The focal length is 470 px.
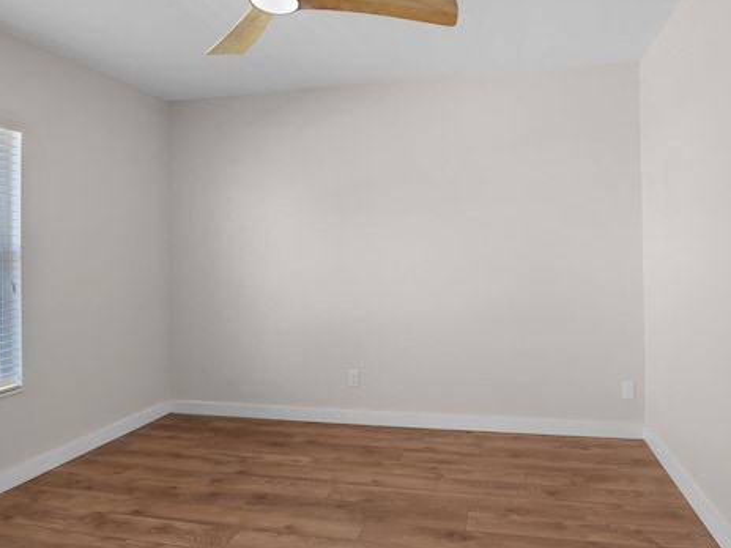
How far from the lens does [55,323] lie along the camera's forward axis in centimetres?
307

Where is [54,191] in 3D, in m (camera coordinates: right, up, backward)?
(-1.84, 0.51, -3.01)

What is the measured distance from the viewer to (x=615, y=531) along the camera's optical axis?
6.69 ft

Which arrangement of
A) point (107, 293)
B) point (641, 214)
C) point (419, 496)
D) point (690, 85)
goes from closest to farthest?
1. point (690, 85)
2. point (419, 496)
3. point (641, 214)
4. point (107, 293)

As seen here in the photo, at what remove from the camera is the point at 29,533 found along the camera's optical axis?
93.2 inches

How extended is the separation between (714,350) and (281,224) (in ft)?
9.36

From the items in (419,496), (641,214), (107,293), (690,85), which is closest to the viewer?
(690,85)

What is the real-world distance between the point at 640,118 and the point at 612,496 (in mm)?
2279

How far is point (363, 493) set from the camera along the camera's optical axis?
2534 mm

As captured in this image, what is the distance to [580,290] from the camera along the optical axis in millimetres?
3036

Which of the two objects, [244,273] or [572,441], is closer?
[572,441]

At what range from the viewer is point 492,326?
127 inches

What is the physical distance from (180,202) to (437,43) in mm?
2382

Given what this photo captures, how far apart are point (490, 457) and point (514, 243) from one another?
1.38 m

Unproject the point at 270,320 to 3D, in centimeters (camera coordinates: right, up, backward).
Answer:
(-71, -34, -372)

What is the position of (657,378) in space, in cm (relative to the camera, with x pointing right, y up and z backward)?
(177, -63, -270)

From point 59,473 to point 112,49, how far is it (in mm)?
2493

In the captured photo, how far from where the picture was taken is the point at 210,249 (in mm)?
3851

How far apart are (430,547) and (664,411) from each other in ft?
5.24

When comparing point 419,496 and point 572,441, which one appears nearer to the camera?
point 419,496

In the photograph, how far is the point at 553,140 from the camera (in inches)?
120

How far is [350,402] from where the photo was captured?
3570 millimetres

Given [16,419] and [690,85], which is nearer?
[690,85]
